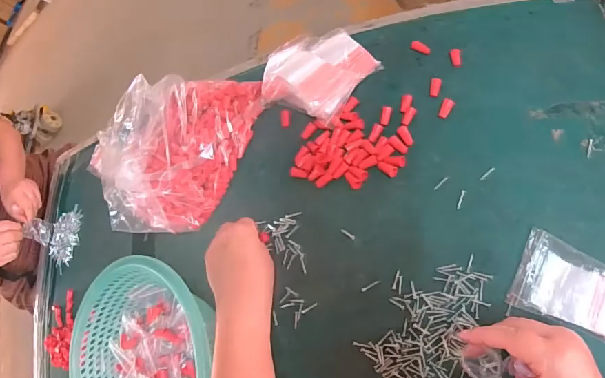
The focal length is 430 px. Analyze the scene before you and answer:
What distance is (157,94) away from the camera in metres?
0.60

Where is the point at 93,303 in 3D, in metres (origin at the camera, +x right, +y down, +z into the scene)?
(-0.289, 0.141, 0.515)

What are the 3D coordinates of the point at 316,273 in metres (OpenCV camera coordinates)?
(0.015, 0.093, 0.463)

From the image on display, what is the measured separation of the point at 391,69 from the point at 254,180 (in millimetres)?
225

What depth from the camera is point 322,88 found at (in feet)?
1.68

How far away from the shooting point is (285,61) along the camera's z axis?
560mm

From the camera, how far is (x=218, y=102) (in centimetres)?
58.9

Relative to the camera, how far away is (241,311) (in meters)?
0.38

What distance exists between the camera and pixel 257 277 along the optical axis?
0.40m

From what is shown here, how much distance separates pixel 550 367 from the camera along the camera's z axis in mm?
229

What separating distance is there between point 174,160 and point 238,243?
0.732 ft

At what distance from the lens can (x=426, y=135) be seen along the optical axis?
454mm

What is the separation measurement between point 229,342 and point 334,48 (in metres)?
0.38

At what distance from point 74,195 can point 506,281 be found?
0.81 m

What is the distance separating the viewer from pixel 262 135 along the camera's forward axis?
571mm

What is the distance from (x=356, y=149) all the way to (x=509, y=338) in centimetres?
28.3

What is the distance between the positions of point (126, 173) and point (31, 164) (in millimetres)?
572

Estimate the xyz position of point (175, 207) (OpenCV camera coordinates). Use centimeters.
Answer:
(-17.9, 2.1, 58.1)
